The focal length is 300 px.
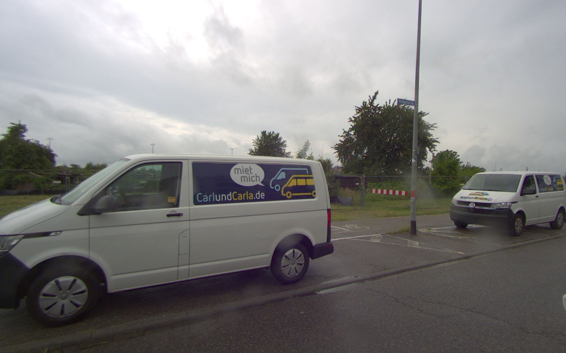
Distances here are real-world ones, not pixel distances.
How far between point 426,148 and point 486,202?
33996mm

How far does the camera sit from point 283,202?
4.76m

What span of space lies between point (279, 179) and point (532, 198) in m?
9.55

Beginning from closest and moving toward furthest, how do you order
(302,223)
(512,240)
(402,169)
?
(302,223) < (512,240) < (402,169)

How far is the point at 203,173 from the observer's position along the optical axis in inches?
164

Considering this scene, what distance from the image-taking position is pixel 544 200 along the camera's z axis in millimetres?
10266

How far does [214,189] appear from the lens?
4.24 m

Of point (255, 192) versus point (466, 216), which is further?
point (466, 216)

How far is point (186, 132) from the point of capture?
13.4ft

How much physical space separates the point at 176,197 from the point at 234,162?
0.95m

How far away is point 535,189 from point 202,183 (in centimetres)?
1113

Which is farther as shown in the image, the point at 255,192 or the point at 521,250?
the point at 521,250

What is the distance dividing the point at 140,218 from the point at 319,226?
9.15 feet

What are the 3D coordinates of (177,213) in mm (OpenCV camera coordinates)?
(-1362, 464, 3942)

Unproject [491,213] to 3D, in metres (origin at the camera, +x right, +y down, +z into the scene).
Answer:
(6.34, 1.09, 9.25)

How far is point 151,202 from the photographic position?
3.83 m

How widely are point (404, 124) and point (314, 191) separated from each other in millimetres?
33481

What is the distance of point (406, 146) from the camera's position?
115ft

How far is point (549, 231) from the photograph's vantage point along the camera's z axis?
369 inches

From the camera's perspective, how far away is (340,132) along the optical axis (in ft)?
142

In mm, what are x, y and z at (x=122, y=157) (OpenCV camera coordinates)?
(-1976, -225, 3747)

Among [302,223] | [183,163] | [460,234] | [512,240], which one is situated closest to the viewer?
[183,163]

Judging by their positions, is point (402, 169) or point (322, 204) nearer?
point (322, 204)
